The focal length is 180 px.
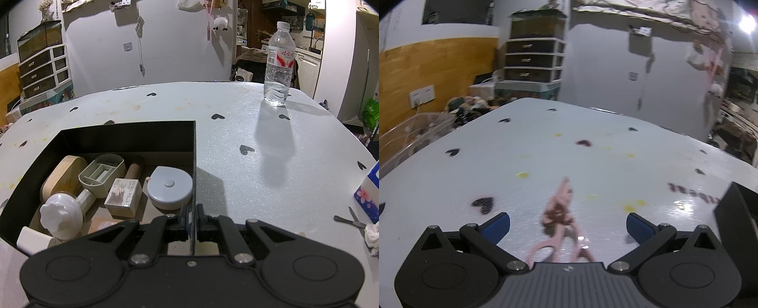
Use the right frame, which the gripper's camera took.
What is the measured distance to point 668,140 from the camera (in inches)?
17.94

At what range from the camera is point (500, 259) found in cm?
6.3

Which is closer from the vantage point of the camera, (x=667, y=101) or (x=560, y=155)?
(x=560, y=155)

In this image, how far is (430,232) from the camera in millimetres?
71

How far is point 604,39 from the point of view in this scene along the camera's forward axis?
85.8cm

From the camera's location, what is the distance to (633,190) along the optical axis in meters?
0.262

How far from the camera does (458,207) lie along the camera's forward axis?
19.4 cm

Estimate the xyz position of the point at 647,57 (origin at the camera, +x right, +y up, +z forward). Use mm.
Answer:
(489, 713, 841)

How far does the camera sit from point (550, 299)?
0.044 meters

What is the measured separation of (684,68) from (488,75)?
51.80 inches

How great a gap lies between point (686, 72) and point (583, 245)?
46.85 inches

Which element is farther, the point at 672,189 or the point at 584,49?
the point at 584,49

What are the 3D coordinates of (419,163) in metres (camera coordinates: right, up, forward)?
(-0.278, 0.018, 0.245)

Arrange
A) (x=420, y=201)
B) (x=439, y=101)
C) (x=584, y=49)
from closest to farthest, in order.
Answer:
(x=420, y=201) → (x=439, y=101) → (x=584, y=49)

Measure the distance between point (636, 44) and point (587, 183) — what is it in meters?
1.051

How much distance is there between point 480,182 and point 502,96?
891 millimetres

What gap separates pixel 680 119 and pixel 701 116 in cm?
17.3

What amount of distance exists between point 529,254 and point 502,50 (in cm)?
142.5

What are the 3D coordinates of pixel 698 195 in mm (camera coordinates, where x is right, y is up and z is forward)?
(247, -43, 267)

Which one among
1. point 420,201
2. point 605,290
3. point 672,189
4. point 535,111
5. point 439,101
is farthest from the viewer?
point 439,101

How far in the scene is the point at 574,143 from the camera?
1.181 feet

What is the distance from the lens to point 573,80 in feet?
3.527

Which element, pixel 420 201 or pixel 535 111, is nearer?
pixel 420 201
